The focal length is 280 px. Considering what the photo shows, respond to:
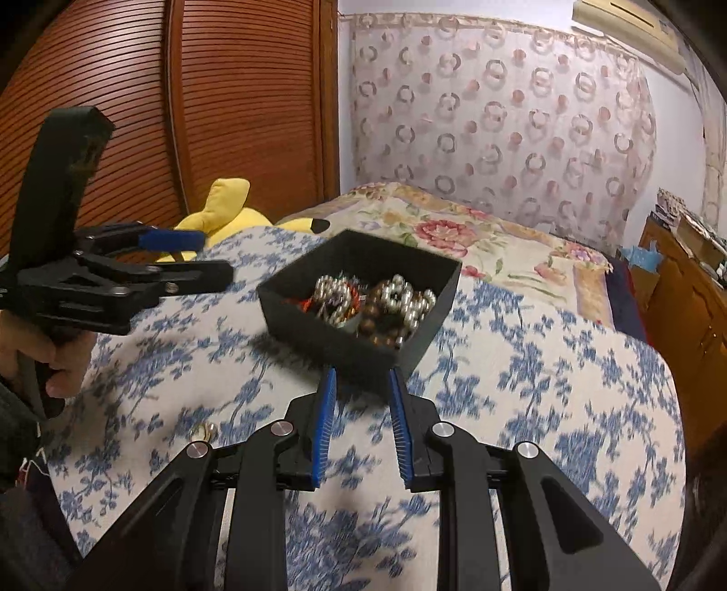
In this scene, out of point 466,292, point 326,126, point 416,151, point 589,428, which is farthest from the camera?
point 416,151

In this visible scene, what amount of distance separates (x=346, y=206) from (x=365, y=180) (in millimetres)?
1184

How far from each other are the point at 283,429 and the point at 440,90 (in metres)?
2.138

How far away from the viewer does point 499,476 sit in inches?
2.49

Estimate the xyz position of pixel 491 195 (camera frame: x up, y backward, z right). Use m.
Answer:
(0.797, -1.739, 0.928)

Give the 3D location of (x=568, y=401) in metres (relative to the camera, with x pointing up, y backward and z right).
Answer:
(-0.080, -0.178, 0.173)

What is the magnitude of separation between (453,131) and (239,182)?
5.426 feet

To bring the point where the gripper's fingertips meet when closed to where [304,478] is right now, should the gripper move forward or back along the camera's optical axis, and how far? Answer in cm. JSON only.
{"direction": "back", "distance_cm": 6.6}

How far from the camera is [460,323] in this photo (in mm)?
257

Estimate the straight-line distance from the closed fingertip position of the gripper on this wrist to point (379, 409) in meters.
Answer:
0.072

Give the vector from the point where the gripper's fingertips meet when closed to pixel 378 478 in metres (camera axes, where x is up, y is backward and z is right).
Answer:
(-0.070, -0.021, 0.009)

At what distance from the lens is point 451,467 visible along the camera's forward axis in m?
0.063

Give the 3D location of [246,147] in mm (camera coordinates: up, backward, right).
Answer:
(584, -845, -426)

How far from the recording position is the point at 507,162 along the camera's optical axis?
154.4 centimetres

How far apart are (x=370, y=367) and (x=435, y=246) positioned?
2.847ft

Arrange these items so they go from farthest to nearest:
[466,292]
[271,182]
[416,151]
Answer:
[416,151], [271,182], [466,292]

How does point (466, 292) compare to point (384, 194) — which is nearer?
point (466, 292)

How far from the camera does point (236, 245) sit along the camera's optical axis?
398mm

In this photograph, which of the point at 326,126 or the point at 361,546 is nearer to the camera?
the point at 361,546

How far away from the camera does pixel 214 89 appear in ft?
1.994

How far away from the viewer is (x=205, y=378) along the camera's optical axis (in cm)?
20.8

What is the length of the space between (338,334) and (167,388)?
6.58 inches

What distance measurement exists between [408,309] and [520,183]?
1.915 meters

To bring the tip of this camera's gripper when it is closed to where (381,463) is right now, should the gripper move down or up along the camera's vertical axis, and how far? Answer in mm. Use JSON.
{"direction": "down", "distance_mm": 64}

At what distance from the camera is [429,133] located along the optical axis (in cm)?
170.3

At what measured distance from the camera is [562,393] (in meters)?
0.185

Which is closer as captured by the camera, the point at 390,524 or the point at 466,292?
the point at 390,524
